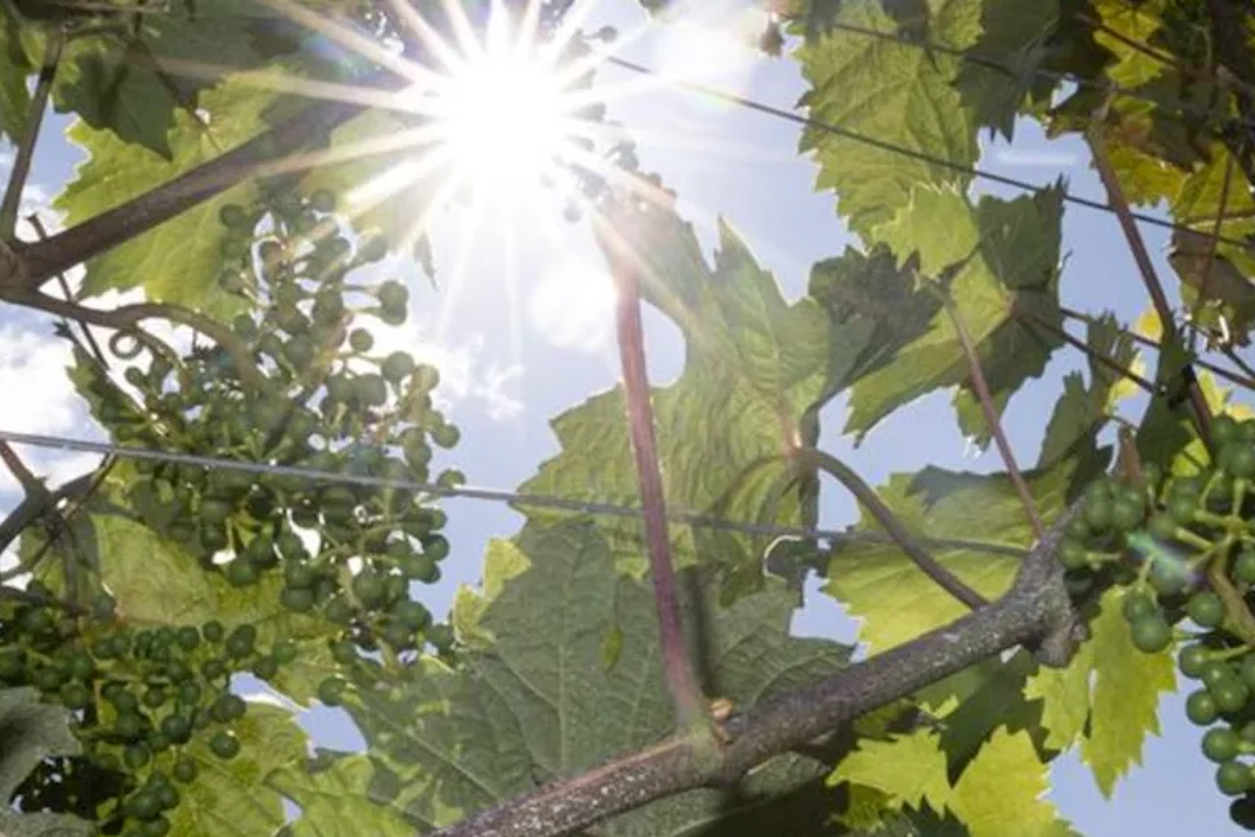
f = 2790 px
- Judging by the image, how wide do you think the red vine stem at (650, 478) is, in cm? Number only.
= 0.6
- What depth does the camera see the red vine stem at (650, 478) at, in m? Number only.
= 0.669
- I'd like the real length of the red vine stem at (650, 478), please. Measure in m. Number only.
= 0.122
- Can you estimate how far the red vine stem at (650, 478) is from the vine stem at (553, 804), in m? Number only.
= 0.086
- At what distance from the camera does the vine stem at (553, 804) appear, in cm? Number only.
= 63.2
